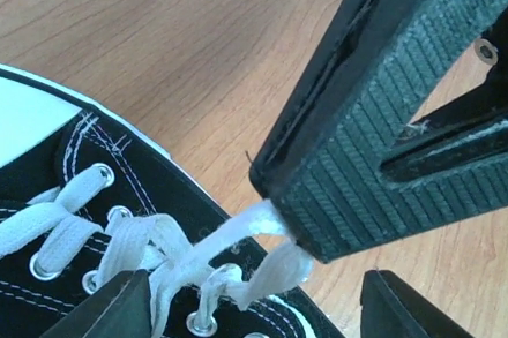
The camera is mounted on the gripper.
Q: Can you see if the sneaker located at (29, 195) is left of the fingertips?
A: yep
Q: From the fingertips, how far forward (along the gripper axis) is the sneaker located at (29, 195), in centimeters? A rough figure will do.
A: 5 cm from the fingertips.
